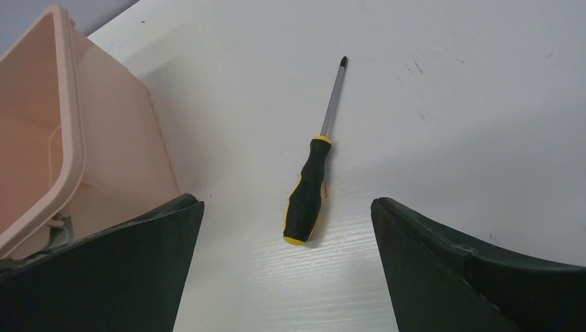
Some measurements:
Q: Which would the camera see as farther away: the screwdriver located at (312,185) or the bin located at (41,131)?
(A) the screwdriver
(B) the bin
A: (B) the bin
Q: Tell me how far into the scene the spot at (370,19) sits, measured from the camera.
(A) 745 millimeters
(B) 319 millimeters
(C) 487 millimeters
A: (B) 319 millimeters
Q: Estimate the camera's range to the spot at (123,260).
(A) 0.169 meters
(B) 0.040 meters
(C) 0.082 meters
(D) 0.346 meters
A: (C) 0.082 meters
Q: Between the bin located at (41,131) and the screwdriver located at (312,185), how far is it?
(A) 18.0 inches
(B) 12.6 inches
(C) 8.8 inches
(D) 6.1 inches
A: (A) 18.0 inches
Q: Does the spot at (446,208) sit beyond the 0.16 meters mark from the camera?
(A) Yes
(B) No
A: (A) Yes
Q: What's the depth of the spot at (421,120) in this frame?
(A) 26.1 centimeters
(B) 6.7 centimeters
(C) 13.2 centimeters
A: (A) 26.1 centimeters
